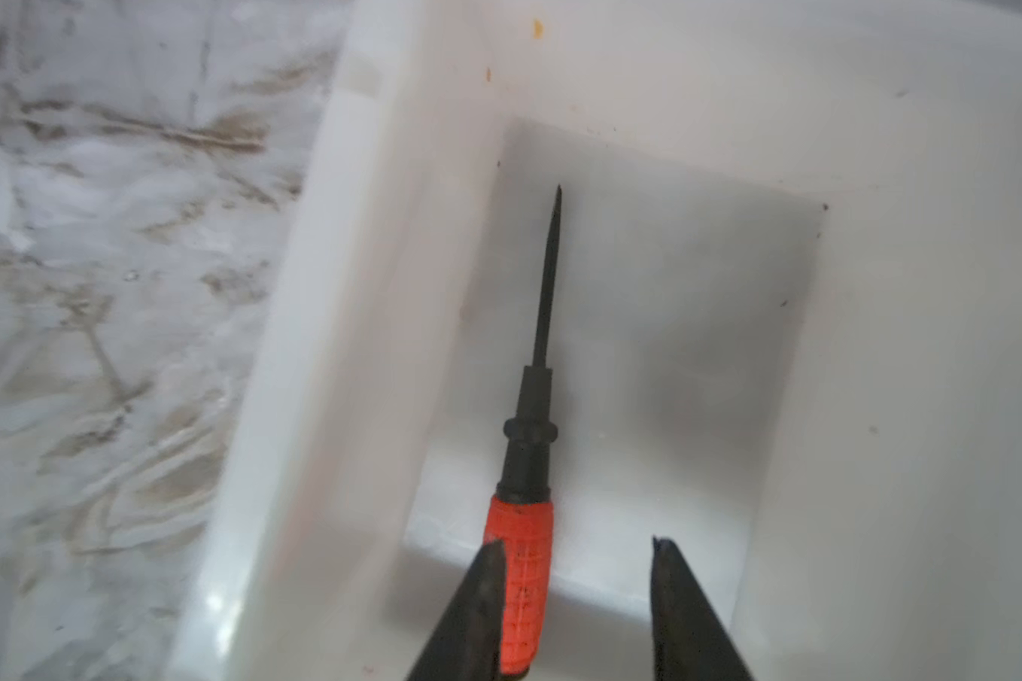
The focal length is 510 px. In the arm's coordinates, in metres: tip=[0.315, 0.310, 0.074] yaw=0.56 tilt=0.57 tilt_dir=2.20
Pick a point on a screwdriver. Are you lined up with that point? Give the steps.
Screwdriver: pixel (522, 509)
Going straight down, the gripper lands at: (591, 488)
Offset right in the image ≈ -0.018 m
Offset up in the image ≈ -0.002 m
Image right, in the arm's axes = (cos(yaw), sin(yaw)) = (cos(0.56), sin(0.56)) = (0.847, 0.531)
Image up, in the arm's axes = (-sin(yaw), cos(yaw)) = (-0.531, 0.847)
Move = offset right × image right + offset up × image up = -0.018 × (0.847, 0.531) + (-0.002) × (-0.531, 0.847) = (-0.014, -0.011) m
New position = tip + move = (0.315, 0.310) + (-0.014, -0.011) = (0.301, 0.299) m
Length of the move = √((-0.014)² + (-0.011)²) = 0.018 m
Lined up (within 0.02 m)? 0.018 < 0.02, so yes
